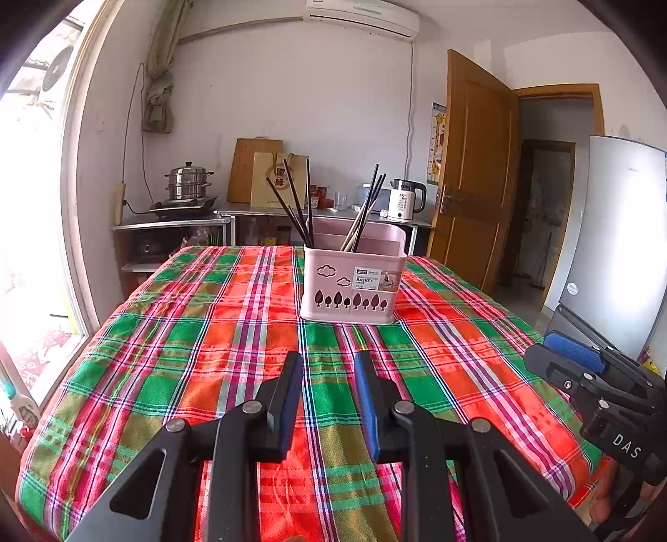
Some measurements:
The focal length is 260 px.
Between the plaid-covered table located at 209,334 and the wooden door located at 471,175, the one that comes first in depth is the plaid-covered table.
The steamer pot located at 189,184 sits 117.1 cm from the camera.
Comparing the pink plastic utensil basket located at 352,288 and the spot at pixel 387,442, the more distant object is the pink plastic utensil basket located at 352,288.
The camera is separated from the spot at pixel 120,322 by 29.0 cm.
The estimated depth of the spot at pixel 251,405 from the camera is 7.9 cm.
